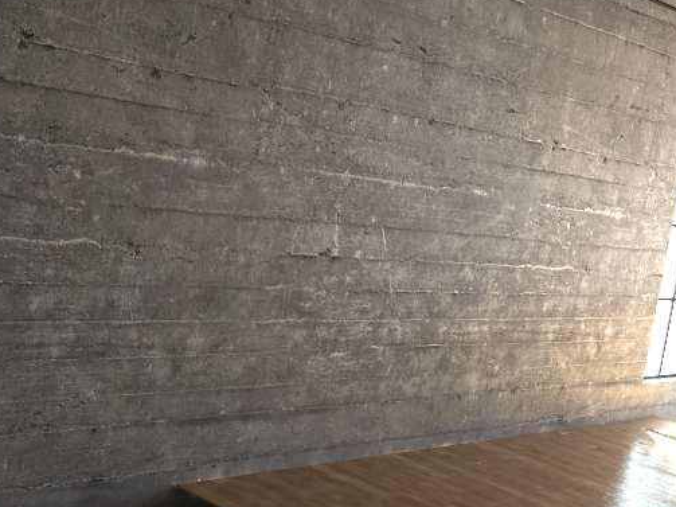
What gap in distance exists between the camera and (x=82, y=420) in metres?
3.97

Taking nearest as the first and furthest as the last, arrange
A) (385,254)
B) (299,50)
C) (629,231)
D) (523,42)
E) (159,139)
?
(159,139), (299,50), (385,254), (523,42), (629,231)

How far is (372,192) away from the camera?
482 centimetres

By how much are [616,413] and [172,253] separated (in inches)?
139

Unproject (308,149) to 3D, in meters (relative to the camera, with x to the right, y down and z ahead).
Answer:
(-0.11, -0.39, 4.49)

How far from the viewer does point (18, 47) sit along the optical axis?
350 cm

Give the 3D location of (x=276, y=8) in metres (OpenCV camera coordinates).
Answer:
(-0.22, -0.88, 4.22)

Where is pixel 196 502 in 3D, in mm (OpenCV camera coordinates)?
(-520, 914, 4436)

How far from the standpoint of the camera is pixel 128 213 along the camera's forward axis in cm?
393

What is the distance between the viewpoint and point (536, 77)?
218 inches

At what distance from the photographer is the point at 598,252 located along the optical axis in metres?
6.26

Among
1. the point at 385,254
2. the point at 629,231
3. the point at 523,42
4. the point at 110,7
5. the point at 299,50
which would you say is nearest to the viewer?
the point at 110,7

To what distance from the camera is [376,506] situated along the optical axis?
4.49 m

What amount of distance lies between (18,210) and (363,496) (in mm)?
1786

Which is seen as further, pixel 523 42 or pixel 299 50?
pixel 523 42

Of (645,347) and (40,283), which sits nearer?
(40,283)

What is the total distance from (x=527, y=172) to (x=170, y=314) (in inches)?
85.5

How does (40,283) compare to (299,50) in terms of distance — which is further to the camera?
(299,50)

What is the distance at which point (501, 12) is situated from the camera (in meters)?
5.22

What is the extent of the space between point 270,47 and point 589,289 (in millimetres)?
2724

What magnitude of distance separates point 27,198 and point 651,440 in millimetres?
4038

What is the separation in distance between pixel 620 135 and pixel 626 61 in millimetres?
388

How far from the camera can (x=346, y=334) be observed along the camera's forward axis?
16.0 feet
